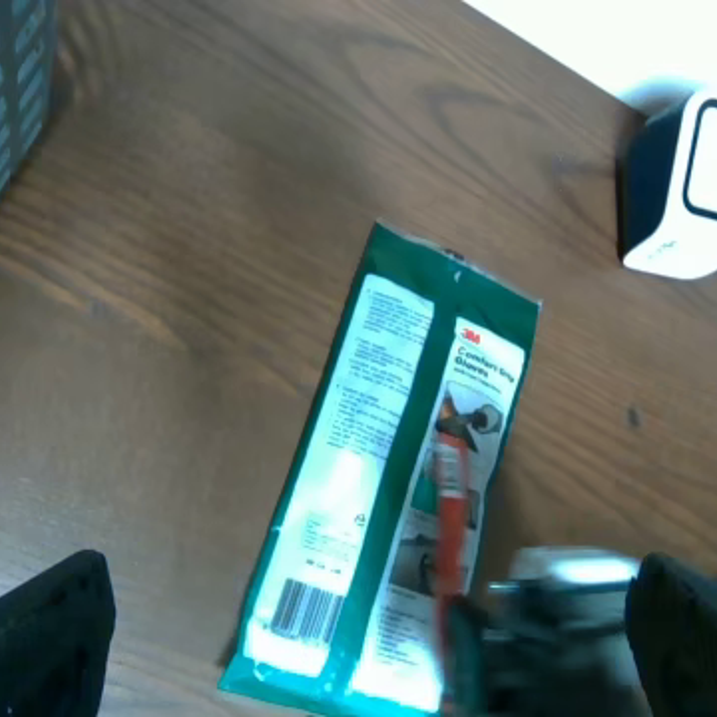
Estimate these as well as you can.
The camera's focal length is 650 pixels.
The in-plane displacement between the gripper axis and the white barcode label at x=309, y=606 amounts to 0.03 m to the left and 0.22 m down.
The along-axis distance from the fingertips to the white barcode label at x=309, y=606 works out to 0.20 m.
